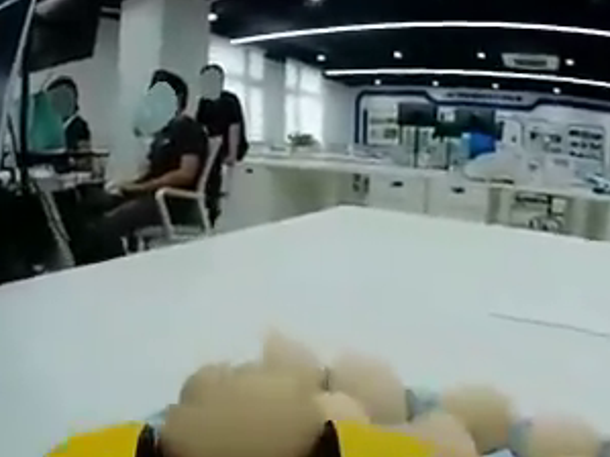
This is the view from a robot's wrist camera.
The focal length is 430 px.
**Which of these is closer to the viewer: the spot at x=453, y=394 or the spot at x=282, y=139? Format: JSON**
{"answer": "spot at x=453, y=394"}

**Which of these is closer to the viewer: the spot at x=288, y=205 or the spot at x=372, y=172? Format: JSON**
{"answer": "spot at x=372, y=172"}

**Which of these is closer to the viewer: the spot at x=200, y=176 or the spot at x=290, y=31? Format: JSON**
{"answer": "spot at x=200, y=176"}

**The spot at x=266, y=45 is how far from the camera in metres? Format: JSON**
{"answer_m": 5.8}

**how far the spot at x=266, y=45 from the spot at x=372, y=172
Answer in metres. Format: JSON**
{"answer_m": 3.9}

